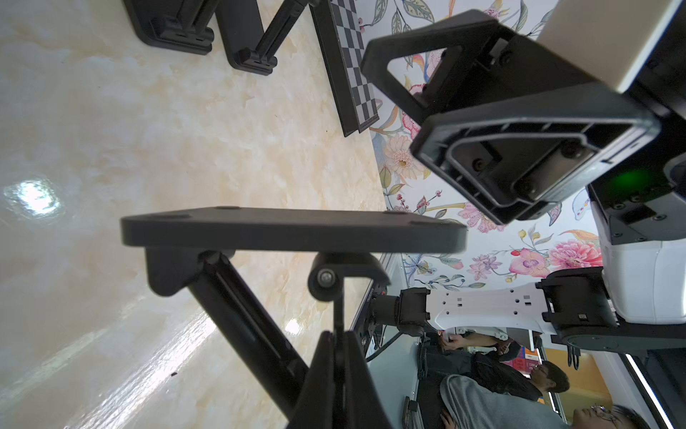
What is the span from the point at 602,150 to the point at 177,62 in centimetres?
31.9

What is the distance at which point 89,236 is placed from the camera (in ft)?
0.563

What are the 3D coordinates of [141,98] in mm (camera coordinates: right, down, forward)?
(-170, -89, 206)

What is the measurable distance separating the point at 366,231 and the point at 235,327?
5.4cm

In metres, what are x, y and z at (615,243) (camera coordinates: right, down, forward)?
(0.221, 0.026, 0.192)

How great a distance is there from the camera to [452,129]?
90mm

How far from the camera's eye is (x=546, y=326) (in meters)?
0.351

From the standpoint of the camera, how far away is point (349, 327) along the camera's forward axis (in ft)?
1.614

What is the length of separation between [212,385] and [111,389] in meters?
0.086

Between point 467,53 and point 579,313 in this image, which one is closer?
point 467,53

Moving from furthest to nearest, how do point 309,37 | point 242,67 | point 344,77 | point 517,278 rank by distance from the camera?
point 517,278, point 344,77, point 309,37, point 242,67

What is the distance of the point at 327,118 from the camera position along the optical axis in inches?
18.92

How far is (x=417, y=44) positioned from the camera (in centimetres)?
12.0

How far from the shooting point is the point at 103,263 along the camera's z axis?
0.177 metres

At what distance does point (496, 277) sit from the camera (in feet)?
2.519

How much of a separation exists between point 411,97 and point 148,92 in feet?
0.731

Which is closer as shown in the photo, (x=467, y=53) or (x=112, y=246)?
(x=467, y=53)
